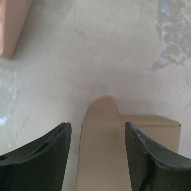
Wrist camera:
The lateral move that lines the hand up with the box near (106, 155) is 0.8 centimetres to the right.
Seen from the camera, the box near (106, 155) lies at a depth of 20.3 centimetres.
